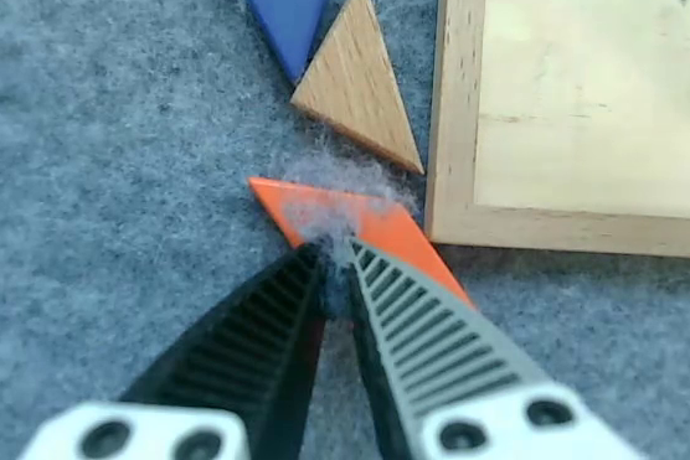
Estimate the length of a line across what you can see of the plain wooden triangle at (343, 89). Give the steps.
True span ≈ 2.4 cm
Edges: (293, 105), (394, 74)
Span in the image = √((394 − 293)² + (105 − 74)²) = 106 px
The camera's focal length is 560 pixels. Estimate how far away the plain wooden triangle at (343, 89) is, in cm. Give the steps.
Depth = focal length × true span / span in the image = 560 × 2.4 / 106 = 12.7 cm
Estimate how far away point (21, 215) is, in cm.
12.3
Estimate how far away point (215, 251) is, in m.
0.127
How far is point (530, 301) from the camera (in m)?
0.137
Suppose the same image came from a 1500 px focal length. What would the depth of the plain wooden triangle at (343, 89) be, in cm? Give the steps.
Depth = focal length × true span / span in the image = 1500 × 2.4 / 106 = 34.0 cm
